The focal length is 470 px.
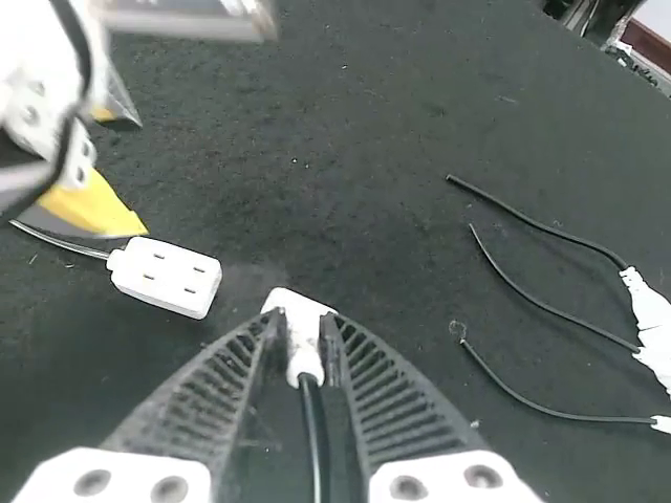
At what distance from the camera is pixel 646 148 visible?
13.98 inches

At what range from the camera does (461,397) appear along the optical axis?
26.6 centimetres

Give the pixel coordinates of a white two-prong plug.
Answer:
(296, 318)

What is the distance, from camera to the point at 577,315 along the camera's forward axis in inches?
11.69

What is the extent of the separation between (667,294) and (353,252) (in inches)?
8.41

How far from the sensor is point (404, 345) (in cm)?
26.9

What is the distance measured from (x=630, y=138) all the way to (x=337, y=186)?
232mm

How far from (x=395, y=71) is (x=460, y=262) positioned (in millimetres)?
142

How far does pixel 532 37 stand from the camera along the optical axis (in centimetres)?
37.1

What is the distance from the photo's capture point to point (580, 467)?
0.265 metres

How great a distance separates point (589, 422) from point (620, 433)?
0.020m

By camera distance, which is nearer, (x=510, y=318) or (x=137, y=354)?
(x=137, y=354)

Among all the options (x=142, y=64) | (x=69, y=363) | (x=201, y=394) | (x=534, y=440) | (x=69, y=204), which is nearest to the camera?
(x=201, y=394)

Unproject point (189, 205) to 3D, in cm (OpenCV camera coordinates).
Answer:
(-8.0, -2.3, 27.0)

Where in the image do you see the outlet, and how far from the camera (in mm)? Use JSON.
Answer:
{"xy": [166, 275], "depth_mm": 244}

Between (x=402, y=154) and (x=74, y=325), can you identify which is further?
(x=402, y=154)

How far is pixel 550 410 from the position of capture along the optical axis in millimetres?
273

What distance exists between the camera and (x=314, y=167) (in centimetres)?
29.5

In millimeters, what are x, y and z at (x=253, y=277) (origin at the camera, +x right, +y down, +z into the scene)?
(-43, 18, 264)
